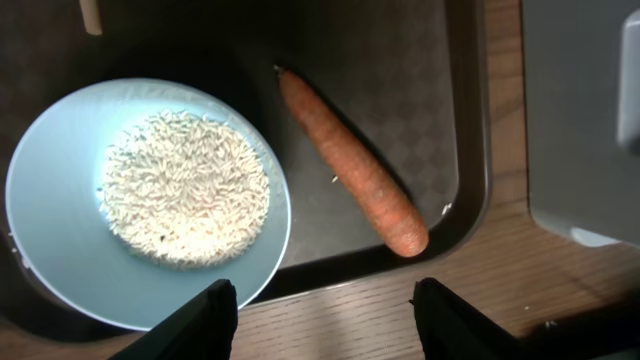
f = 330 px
Range to pixel <43, 35>? Don't use digits.
=> sixteen centimetres
Find the depth of the orange carrot at <350, 165>. Don't use digits.
=> seventeen centimetres
I'd like to know the distance between the pale bowl at <40, 251> and the orange carrot at <350, 165>. Don't use digits.
=> fifteen centimetres
